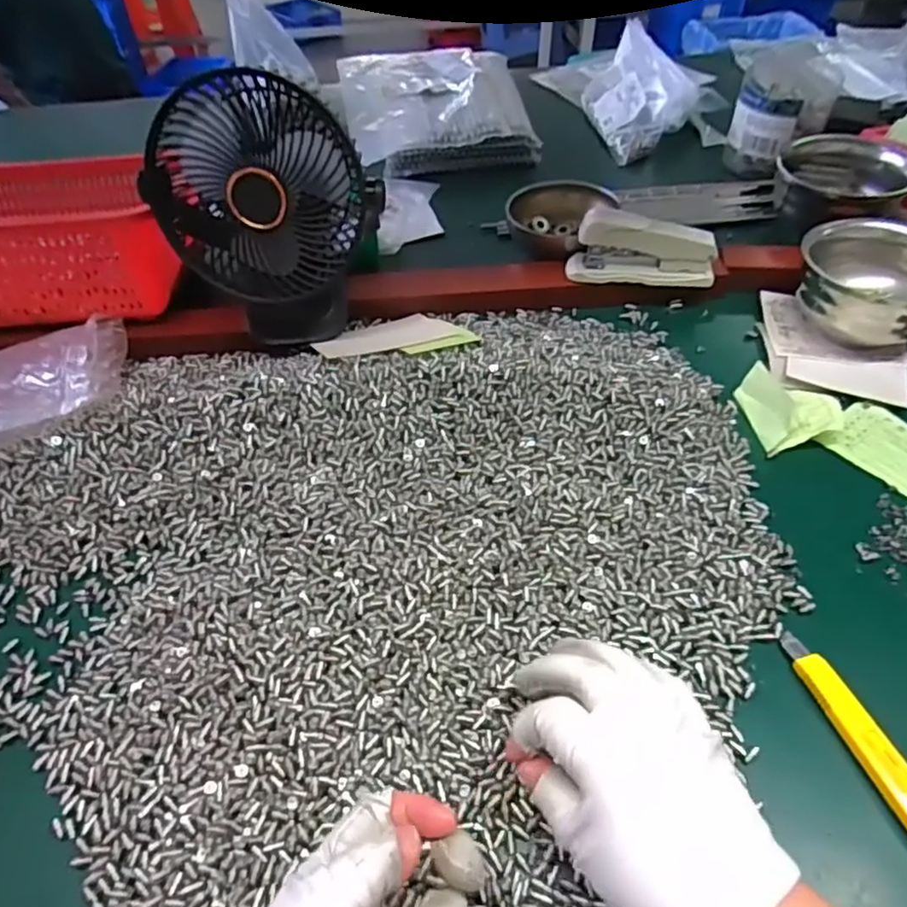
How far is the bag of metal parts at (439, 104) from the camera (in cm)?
82.6
